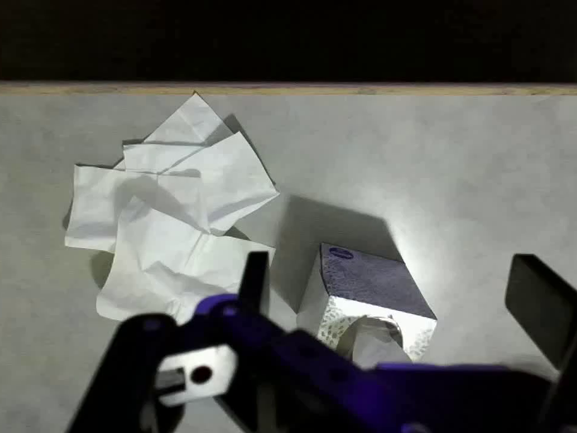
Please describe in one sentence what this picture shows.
A dark robotic gripper is positioned above a grey surface on which a tissue box and several crumpled white sheets are lying.
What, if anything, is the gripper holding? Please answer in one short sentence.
The gripper does not appear to be holding anything.
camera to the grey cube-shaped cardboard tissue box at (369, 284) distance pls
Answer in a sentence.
The distance from the camera to the grey cube-shaped cardboard tissue box at (369, 284) comes out to 46.4 cm.
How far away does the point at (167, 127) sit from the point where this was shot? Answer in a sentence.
From the lens, the point at (167, 127) is about 49.8 cm away.
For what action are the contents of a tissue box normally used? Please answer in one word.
Wiping
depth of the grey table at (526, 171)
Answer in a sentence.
The distance from the camera to the grey table at (526, 171) is 51.8 cm.
